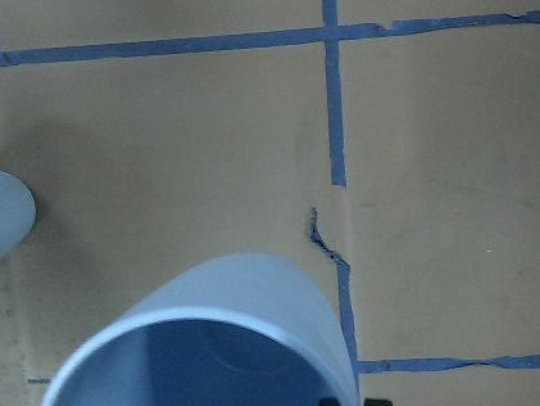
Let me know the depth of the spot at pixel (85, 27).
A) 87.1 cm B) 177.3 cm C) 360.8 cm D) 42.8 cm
D
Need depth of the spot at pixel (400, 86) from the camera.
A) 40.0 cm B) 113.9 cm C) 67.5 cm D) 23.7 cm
A
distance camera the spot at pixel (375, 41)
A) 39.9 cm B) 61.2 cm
A
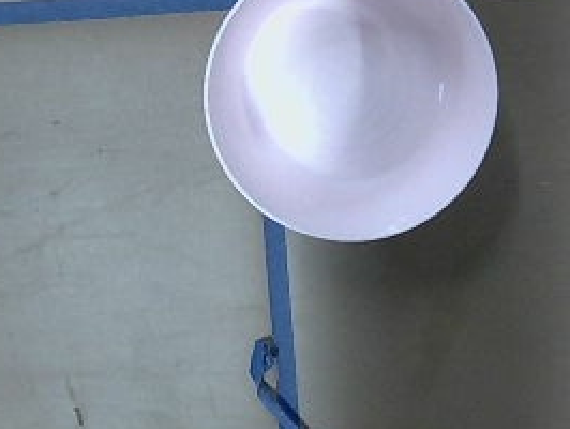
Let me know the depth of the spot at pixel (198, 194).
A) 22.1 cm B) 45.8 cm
B
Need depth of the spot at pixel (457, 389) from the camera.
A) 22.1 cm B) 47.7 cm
B
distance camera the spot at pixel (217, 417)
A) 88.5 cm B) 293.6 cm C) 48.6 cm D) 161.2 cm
C
